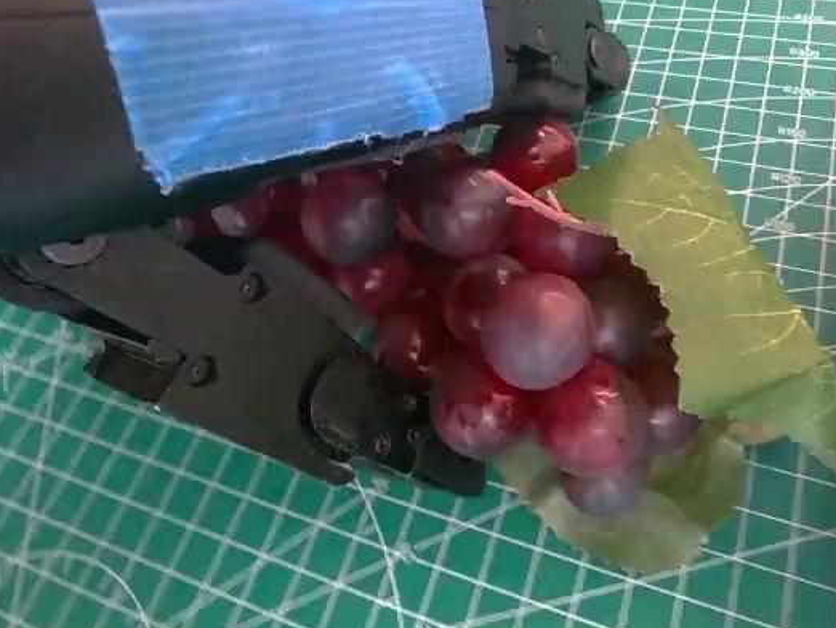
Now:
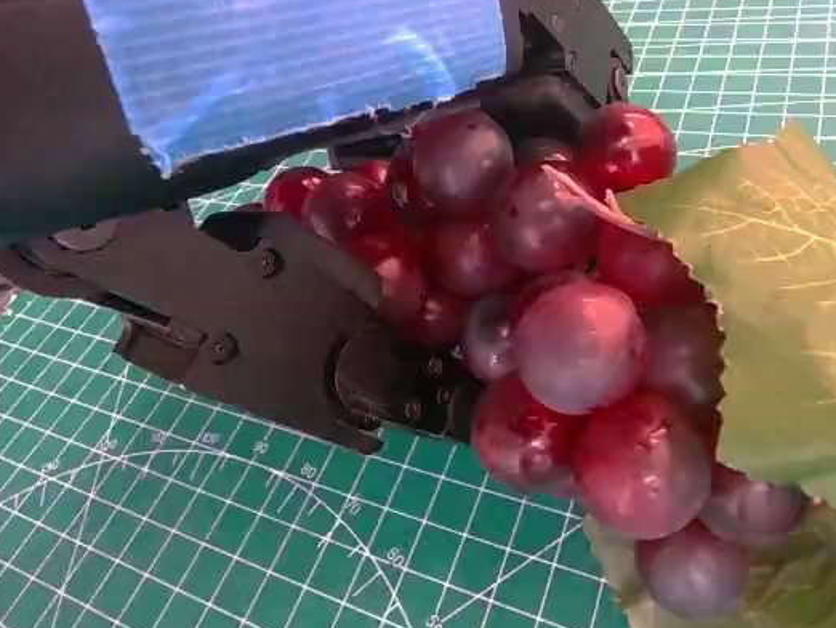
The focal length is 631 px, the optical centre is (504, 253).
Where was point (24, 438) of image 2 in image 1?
out of view
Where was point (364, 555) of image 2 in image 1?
hidden
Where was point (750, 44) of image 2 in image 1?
out of view
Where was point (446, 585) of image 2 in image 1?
hidden
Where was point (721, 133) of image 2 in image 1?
[649, 48]
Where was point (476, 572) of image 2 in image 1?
hidden
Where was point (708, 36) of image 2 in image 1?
out of view
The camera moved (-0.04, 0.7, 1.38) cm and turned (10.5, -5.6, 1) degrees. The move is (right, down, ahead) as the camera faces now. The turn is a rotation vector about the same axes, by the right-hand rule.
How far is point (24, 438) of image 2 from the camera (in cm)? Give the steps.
Match in image 1: out of view, so can't triangulate
Depth ≈ 17.3 cm
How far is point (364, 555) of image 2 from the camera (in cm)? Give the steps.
Match in image 1: hidden, so can't triangulate
Depth ≈ 13.0 cm
